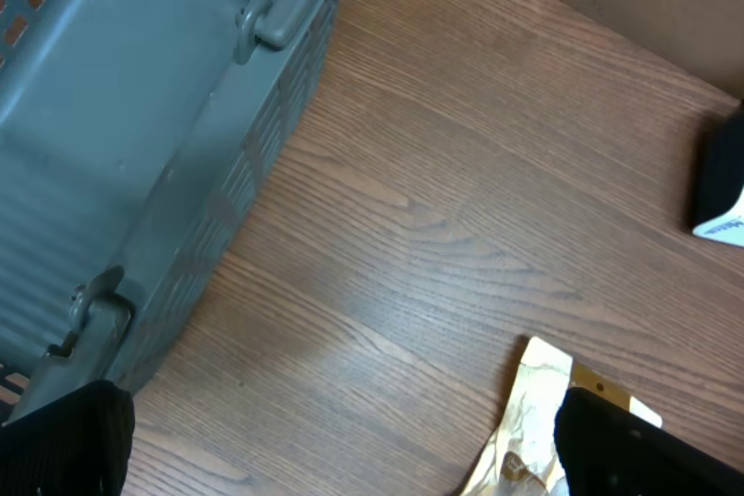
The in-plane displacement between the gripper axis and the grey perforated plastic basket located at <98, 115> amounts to 22 cm left and 0 cm up.
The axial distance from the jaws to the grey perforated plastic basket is 34 cm.
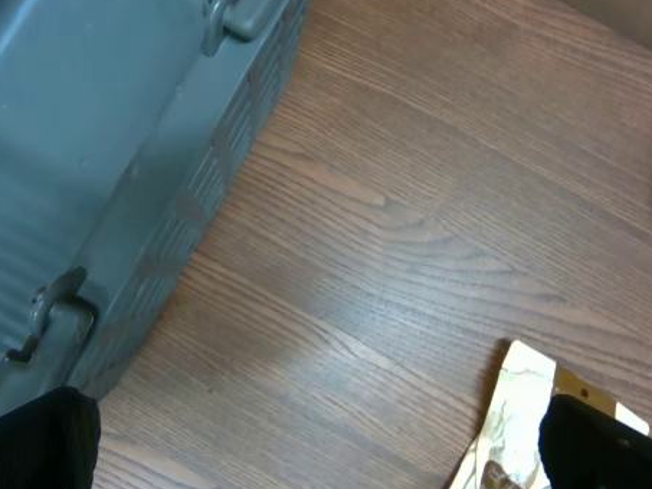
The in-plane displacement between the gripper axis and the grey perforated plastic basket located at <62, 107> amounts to 22 cm left and 1 cm up.
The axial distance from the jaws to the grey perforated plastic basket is 34 cm.
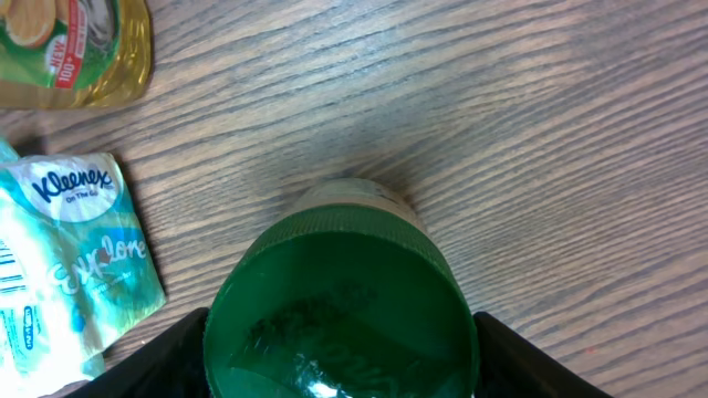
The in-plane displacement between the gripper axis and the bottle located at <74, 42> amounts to 9 cm left and 7 cm up.
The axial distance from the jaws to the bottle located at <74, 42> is 5 cm.
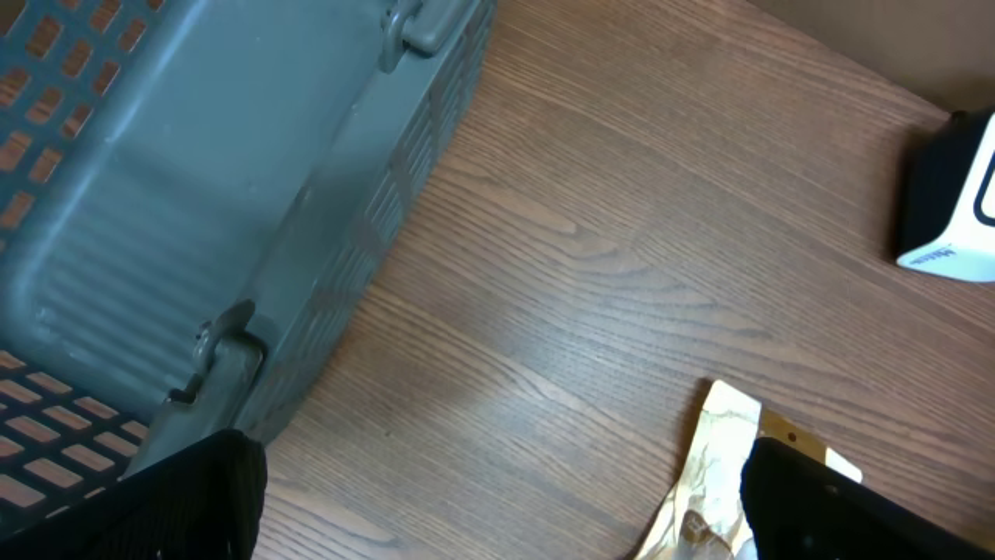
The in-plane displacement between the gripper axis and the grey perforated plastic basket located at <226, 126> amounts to 22 cm left and 1 cm up.
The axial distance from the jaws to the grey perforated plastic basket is 34 cm.
